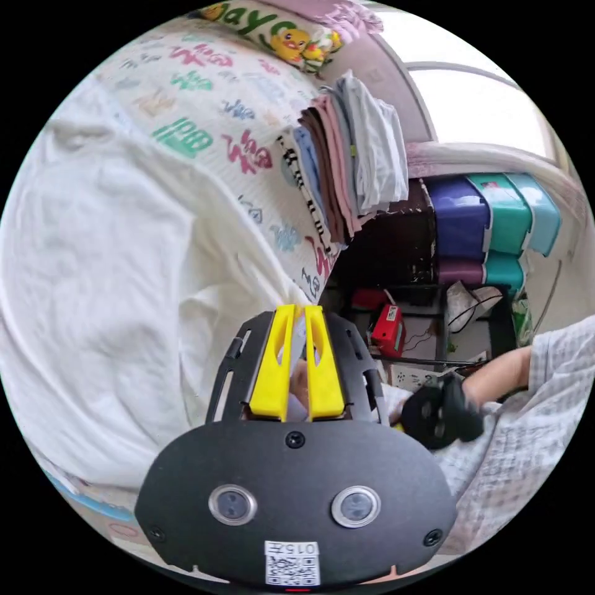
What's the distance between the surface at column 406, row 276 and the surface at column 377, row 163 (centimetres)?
94.2
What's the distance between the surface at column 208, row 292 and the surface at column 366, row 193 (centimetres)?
42.0
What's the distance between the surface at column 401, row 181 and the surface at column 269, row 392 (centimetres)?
65.8
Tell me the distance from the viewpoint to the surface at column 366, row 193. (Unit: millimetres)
368
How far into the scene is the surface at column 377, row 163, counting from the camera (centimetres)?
32.1
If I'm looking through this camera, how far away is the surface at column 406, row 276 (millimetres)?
1073
